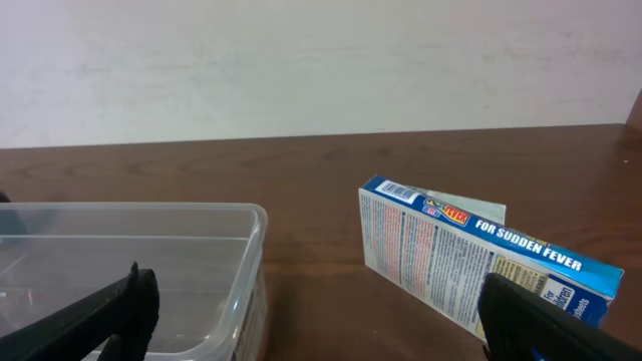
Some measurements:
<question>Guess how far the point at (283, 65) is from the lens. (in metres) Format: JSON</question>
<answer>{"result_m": 0.546}</answer>
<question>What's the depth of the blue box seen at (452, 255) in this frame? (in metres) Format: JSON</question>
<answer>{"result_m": 0.230}</answer>
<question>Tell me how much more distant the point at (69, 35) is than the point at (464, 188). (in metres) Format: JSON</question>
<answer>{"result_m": 0.127}</answer>
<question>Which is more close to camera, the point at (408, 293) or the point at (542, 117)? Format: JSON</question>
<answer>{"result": "point at (408, 293)"}</answer>
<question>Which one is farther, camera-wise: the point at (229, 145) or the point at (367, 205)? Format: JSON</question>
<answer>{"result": "point at (229, 145)"}</answer>
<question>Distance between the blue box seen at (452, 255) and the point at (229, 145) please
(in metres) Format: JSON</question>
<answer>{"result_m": 0.445}</answer>
